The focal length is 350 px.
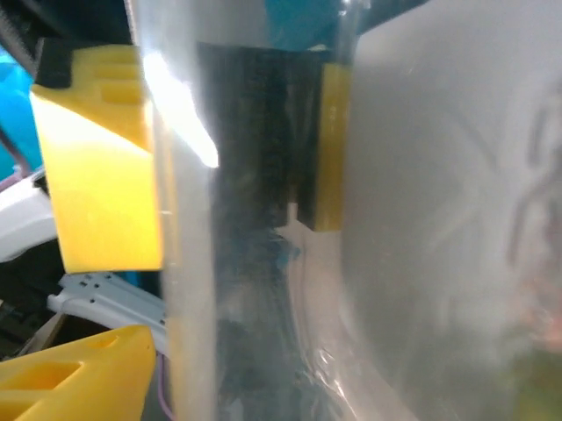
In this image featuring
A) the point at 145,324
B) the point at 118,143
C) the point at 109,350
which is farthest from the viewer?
the point at 145,324

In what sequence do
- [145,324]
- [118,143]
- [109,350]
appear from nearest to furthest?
[118,143] → [109,350] → [145,324]

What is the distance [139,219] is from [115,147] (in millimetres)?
12

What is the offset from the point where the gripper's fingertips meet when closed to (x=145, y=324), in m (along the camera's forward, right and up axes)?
(0.331, -0.171, -0.102)

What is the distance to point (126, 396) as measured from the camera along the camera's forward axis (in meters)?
0.078

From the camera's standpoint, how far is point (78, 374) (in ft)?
0.211

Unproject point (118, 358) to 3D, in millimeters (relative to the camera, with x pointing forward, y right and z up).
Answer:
(75, -36, -32)

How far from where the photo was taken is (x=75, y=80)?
0.061m

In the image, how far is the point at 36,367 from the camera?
0.070 metres

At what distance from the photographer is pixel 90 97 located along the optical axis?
0.189 ft

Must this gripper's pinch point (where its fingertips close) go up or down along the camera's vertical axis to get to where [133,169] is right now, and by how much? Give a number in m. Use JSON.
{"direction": "up", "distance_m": 0.042}

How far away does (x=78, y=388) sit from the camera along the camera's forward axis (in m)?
0.061

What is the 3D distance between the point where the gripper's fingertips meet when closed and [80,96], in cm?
7.4

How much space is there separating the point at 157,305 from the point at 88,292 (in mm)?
83

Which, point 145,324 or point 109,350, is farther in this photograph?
point 145,324

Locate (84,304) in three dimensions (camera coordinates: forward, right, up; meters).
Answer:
(0.404, -0.234, -0.108)

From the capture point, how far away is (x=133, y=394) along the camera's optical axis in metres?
0.082

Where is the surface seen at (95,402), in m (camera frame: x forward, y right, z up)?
(0.066, -0.037, -0.037)

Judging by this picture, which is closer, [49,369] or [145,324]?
[49,369]

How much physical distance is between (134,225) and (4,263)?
0.417 metres

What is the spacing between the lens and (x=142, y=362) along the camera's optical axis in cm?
8.7

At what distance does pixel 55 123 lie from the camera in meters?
0.053

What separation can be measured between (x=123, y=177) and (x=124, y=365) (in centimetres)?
4.8

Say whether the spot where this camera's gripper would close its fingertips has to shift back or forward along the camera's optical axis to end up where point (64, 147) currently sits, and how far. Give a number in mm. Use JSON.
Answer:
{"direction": "back", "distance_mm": 39}

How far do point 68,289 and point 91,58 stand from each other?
0.411 m
